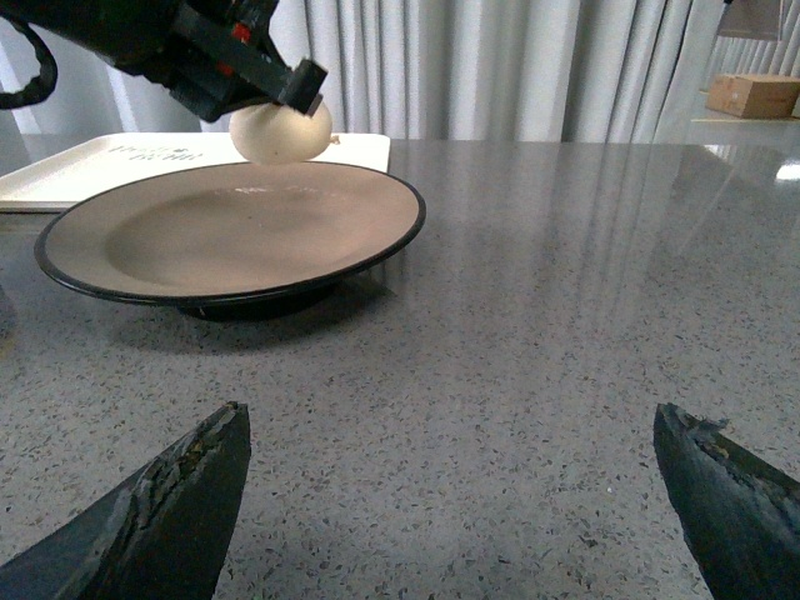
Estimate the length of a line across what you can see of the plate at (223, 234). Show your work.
True span ≈ 21.3 cm
Edges: (37, 257), (424, 210)
Span in pixels = √((424 − 37)² + (257 − 210)²) = 390 px
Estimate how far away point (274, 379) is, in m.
0.244
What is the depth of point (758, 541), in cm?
7.4
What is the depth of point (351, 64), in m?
0.653
